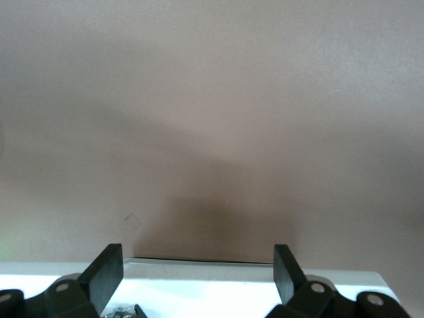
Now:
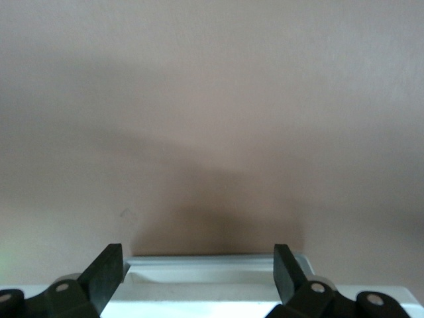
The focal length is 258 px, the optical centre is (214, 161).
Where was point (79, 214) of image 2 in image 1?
[84, 214]
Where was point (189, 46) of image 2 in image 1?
[204, 67]
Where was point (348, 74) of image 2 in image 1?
[351, 105]
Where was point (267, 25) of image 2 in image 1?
[280, 54]
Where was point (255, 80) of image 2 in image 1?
[264, 103]
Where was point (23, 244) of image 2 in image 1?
[28, 237]
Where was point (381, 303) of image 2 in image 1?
on the gripper
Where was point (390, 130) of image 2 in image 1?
[385, 160]
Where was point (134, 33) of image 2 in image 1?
[153, 50]
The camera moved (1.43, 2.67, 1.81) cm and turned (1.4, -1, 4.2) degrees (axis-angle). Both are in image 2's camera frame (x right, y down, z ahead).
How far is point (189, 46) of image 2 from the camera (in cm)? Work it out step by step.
Match in image 1: (204, 67)
Lens distortion: small
Without the rotation = (204, 67) rotated by (-1.4, 1, -4.2) degrees = (202, 75)
Parallax in y = 75 − 46 = 29 px
Pixels from centre = 75 − 161 = -86 px
Depth = (focal length × move down − pixels from centre × move ahead) / parallax = (258 × 2.67 − (-86) × 1.81) / 29 = (688.86 − (-155.66)) / 29 = 844.52 / 29 = 29.1 cm
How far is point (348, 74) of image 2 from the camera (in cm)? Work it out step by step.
Match in image 1: (351, 105)
Lens distortion: small
Without the rotation = (351, 105) rotated by (-1.4, 1, -4.2) degrees = (352, 101)
Parallax in y = 101 − 74 = 27 px
Pixels from centre = 101 − 161 = -60 px
Depth = (focal length × move down − pixels from centre × move ahead) / parallax = (258 × 2.67 − (-60) × 1.81) / 27 = (688.86 − (-108.6)) / 27 = 797.46 / 27 = 29.5 cm
